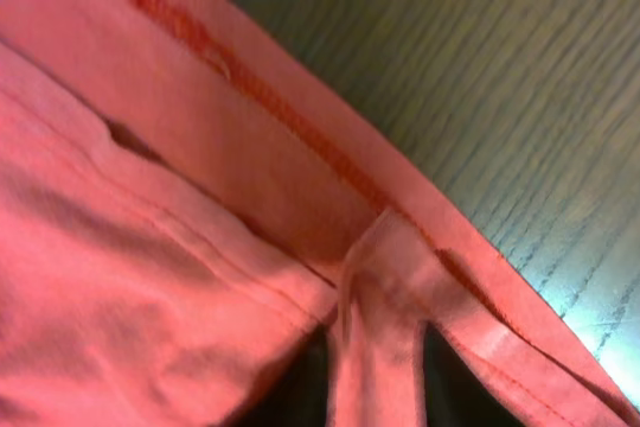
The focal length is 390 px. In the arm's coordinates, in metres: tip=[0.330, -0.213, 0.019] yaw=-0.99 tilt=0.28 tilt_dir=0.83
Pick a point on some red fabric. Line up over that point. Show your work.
Red fabric: pixel (164, 301)
Going straight down, the gripper lands at: (378, 309)
Offset right in the picture ≈ -0.071 m
Offset up in the picture ≈ 0.000 m
Picture right, in the arm's axes = (cos(yaw), sin(yaw)) = (cos(-0.99), sin(-0.99)) = (0.549, -0.836)
Picture up, in the arm's axes = (-sin(yaw), cos(yaw)) = (0.836, 0.549)
Move = offset right × picture right + offset up × picture up = -0.071 × (0.549, -0.836) + 0.000 × (0.836, 0.549) = (-0.039, 0.059) m
Target = tip + move = (0.330, -0.213) + (-0.039, 0.059) = (0.291, -0.154) m
Distance to move = √((-0.039)² + 0.059²) = 0.071 m
Lined up before the move (within 0.02 m)? 0.071 ≥ 0.02, so no
